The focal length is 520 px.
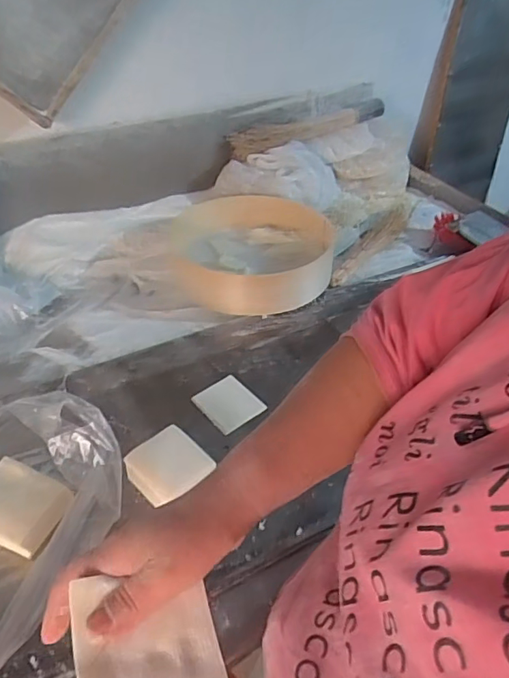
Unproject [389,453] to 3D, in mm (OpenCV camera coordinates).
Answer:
(84, 71, 322)

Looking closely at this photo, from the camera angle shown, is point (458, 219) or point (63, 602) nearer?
point (63, 602)

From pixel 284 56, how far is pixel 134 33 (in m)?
0.473

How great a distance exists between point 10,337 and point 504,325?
0.765m

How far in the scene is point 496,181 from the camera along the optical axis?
2.264 m

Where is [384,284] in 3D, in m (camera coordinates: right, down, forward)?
(0.245, -0.102, 0.971)

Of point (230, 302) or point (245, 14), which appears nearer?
point (230, 302)

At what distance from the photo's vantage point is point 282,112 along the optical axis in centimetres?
116.8

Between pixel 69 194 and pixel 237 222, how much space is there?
333 mm

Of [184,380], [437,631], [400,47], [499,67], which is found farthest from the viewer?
[499,67]

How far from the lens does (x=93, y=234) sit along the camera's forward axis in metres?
1.035

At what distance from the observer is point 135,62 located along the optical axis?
1063mm

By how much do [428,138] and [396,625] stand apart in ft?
4.892

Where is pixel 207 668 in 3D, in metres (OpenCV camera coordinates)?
(-0.027, 0.191, 0.299)

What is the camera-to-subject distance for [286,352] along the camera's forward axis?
80.5 cm

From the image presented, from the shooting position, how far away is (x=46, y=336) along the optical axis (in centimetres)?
83.2

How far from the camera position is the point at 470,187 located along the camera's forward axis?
178.4 centimetres

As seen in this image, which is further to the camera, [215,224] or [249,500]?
[215,224]

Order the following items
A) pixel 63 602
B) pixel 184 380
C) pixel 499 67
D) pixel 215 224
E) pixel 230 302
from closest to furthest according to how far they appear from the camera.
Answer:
pixel 63 602 < pixel 184 380 < pixel 230 302 < pixel 215 224 < pixel 499 67

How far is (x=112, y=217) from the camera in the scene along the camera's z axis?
1.077 meters

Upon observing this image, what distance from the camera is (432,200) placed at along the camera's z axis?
1245mm

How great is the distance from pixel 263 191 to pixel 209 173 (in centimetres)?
15.5

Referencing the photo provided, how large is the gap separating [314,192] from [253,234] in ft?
0.573
